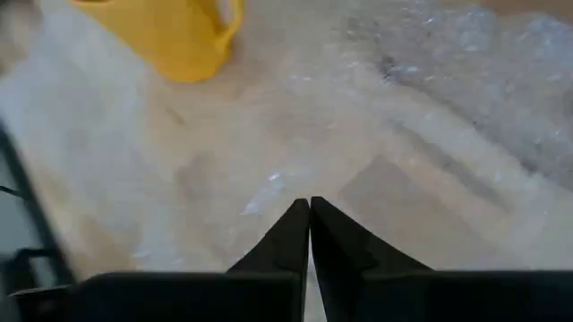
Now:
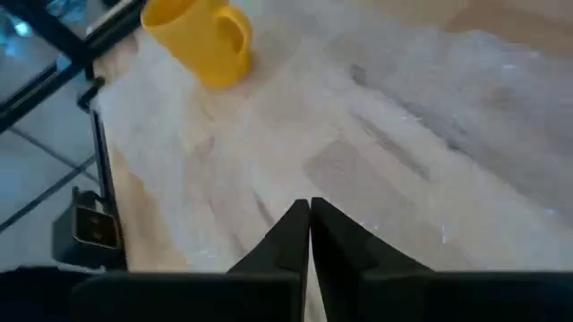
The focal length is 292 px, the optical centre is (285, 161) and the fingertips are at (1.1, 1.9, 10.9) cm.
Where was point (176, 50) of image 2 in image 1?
[123, 32]
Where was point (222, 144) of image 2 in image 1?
[211, 162]
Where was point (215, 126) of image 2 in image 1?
[194, 138]
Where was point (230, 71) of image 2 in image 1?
[208, 61]
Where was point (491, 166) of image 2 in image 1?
out of view
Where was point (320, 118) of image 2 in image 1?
[348, 129]
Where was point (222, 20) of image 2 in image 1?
out of view
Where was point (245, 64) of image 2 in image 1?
[225, 51]
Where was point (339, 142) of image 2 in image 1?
[380, 163]
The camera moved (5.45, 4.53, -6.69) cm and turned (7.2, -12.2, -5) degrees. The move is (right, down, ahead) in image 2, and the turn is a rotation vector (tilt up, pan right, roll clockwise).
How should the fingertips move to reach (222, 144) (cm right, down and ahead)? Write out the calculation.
In image 1: (211, 162)
Lens distortion: small
Corrected for the turn = (211, 162) rotated by (-7.2, 12.2, 5) degrees = (273, 195)
Parallax in x = 273 - 222 = 51 px
Pixels from centre = 273 - 285 = -12 px
Depth = (focal length * move right - pixels from centre * move ahead) / parallax = (292 * 5.45 - (-12) * (-6.69)) / 51 = (1591.4 - 80.28) / 51 = 1511.12 / 51 = 29.6 cm
Right of the camera = (x - centre x) * depth / focal length = (222 - 285) * 29.6 / 292 = -6.4 cm
Down from the camera = (y - centre y) * depth / focal length = (144 - 161) * 29.6 / 292 = -1.7 cm
From the fingertips = (right, down, depth) - fingertips = (-6.4, -1.7, 29.6) - (1.1, 1.9, 10.9) = (-7.5, -3.6, 18.7) cm
Between the fingers? no
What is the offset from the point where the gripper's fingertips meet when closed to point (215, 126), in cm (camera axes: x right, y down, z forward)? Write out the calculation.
In image 1: (194, 138)
Lens distortion: small
Corrected for the turn = (194, 138) rotated by (-7.2, 12.2, 5) degrees = (260, 170)
Parallax in x = 260 - 215 = 45 px
Pixels from centre = 260 - 285 = -25 px
Depth = (focal length * move right - pixels from centre * move ahead) / parallax = (292 * 5.45 - (-25) * (-6.69)) / 45 = (1591.4 - 167.25) / 45 = 1424.15 / 45 = 31.6 cm
Right of the camera ≈ -7.7 cm
Down from the camera ≈ -3.9 cm
From the fingertips = (right, down, depth) - fingertips = (-7.7, -3.9, 31.6) - (1.1, 1.9, 10.9) = (-8.8, -5.8, 20.7) cm
Between the fingers? no
